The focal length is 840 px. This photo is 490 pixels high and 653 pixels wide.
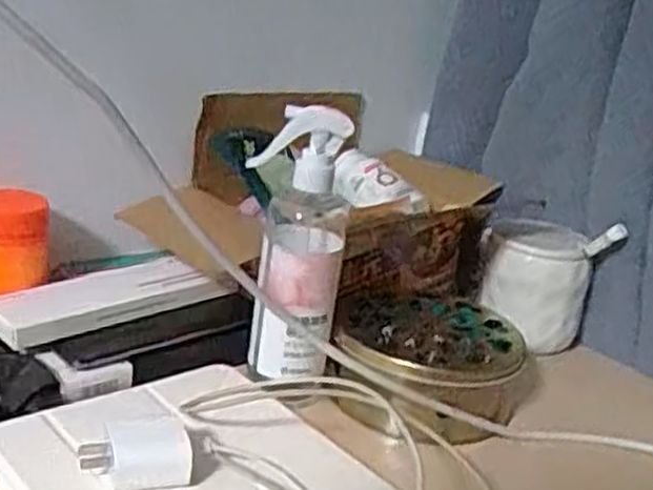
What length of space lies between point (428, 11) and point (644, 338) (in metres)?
0.337

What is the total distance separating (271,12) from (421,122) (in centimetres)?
26.5

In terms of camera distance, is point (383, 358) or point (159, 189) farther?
point (159, 189)

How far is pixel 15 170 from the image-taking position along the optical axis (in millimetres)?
576

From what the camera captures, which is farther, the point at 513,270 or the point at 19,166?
the point at 513,270

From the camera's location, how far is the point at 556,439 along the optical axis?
586mm

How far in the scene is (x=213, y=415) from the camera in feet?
1.708

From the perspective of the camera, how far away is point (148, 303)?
594 mm

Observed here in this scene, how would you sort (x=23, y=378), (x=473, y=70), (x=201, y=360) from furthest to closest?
(x=473, y=70) → (x=201, y=360) → (x=23, y=378)

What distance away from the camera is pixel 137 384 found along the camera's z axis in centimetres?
55.0

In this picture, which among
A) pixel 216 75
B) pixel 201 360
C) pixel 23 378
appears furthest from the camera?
pixel 216 75

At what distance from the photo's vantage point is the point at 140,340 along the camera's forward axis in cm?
57.1

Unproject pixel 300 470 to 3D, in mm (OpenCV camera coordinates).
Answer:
(-16, 136, 503)

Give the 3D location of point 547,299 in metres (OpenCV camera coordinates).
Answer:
(0.182, 0.045, 0.696)

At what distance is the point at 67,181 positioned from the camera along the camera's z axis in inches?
23.27

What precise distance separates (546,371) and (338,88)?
309mm

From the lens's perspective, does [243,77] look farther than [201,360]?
Yes

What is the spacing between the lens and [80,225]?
64.5 centimetres

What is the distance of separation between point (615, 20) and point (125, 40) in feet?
1.257

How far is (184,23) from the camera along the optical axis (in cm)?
60.7

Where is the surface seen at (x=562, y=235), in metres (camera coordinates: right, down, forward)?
(0.193, -0.008, 0.693)

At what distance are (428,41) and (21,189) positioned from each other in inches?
15.37

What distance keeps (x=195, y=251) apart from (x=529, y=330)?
288 millimetres
